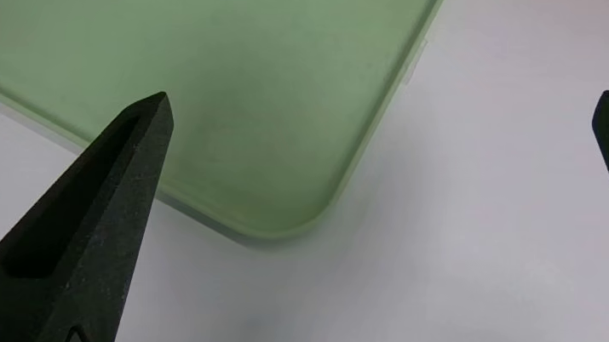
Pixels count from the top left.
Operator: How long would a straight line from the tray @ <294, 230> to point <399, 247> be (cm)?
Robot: approximately 5.0 cm
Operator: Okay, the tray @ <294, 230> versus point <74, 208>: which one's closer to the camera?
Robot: point <74, 208>
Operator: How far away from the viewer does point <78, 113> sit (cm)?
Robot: approximately 27.0 cm
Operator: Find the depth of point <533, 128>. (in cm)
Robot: approximately 28.0 cm
